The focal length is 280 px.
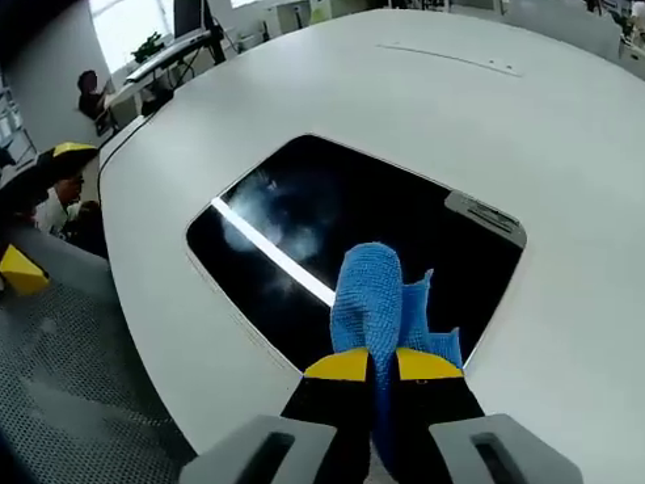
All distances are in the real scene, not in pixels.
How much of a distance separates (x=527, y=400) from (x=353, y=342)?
0.318ft

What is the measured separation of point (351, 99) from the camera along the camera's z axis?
0.303m

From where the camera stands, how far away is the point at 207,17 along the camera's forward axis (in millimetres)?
643

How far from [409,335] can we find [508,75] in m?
0.427

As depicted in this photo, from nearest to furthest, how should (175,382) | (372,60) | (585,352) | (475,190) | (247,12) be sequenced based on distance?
1. (585,352)
2. (175,382)
3. (475,190)
4. (372,60)
5. (247,12)

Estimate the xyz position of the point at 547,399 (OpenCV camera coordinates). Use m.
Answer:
(0.110, 0.085, 0.090)

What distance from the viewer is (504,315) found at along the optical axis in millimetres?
123

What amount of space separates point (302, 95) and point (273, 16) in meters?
4.749

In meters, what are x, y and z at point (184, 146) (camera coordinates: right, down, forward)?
(-0.196, -0.127, 0.333)

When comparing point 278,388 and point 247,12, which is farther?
point 247,12

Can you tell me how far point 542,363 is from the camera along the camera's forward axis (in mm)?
102

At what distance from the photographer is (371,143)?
0.776 feet

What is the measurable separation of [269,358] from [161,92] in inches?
27.64

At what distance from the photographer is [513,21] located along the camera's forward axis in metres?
0.546

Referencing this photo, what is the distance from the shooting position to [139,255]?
0.744 feet

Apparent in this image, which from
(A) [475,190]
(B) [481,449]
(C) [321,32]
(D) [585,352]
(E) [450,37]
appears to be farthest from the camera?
(C) [321,32]

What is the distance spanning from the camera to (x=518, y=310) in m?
0.122

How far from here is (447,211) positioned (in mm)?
167

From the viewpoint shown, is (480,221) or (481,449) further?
(480,221)

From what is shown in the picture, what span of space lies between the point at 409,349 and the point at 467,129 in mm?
224

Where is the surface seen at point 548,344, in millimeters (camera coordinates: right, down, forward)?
(119, 59, 106)

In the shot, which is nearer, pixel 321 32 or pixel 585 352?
pixel 585 352

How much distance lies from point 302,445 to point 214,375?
0.117m
